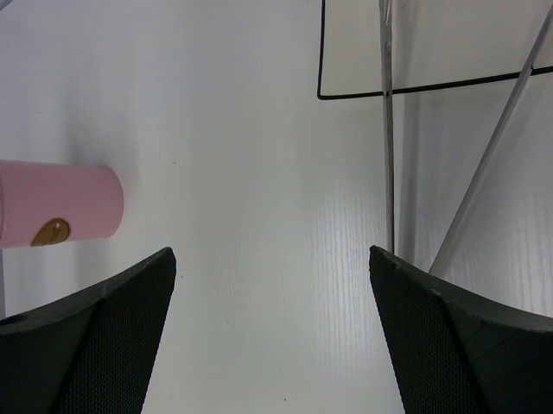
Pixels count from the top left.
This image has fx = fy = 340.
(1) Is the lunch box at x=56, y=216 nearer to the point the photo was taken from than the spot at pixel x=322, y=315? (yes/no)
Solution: No.
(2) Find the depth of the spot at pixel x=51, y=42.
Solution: 55.9 cm.
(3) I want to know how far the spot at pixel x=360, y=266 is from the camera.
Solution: 28.5 cm.
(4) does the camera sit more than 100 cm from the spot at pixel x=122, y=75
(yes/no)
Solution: No.
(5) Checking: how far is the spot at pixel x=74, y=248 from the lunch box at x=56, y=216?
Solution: 19.0 cm.
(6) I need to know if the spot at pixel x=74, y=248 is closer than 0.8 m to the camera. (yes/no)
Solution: Yes.
